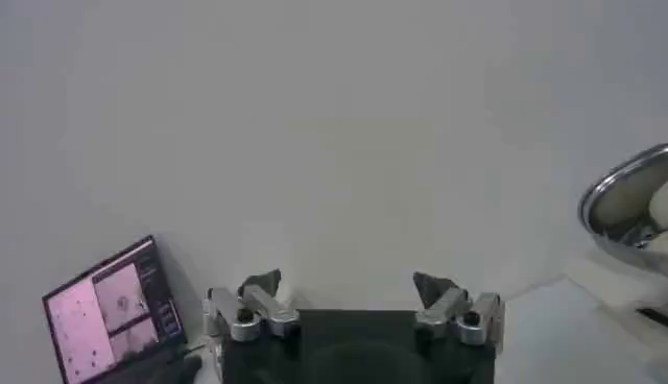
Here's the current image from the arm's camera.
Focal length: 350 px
**Question:** Between the lit screen at column 104, row 312 and the steamer at column 625, row 197, what's the distance?
**Answer:** 103.5cm.

**Question:** How far do you reckon the spot at pixel column 663, row 185 is from the spot at pixel column 629, row 288?
**Answer:** 21.2cm.

**Question:** The lit screen at column 104, row 312 and the steamer at column 625, row 197: which is further from the camera?
**Answer:** The lit screen.

**Question:** From the camera, how far is the spot at pixel column 325, row 129?
**Answer:** 67.1cm.

